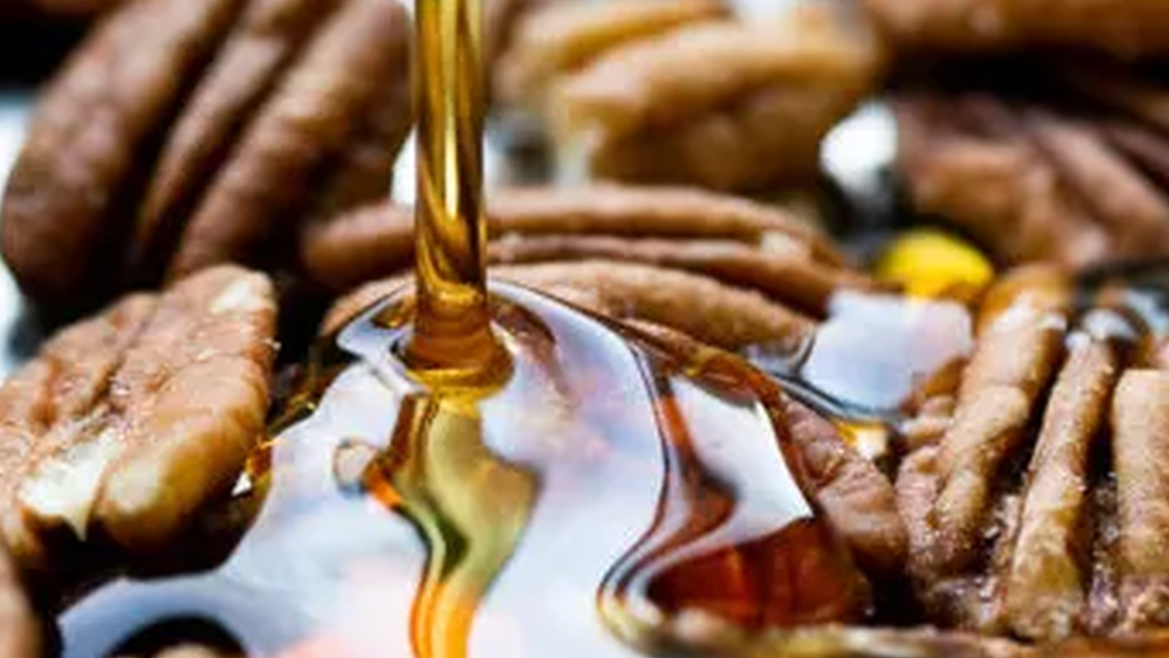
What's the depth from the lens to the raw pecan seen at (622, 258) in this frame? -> Approx. 31.0 cm
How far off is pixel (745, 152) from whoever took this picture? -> Approx. 32.4 cm
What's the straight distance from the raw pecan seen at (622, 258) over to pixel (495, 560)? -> Approx. 2.6 cm
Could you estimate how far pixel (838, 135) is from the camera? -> Approx. 33.2 cm
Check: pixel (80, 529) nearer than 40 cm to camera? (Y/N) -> Y
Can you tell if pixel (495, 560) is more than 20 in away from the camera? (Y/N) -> N
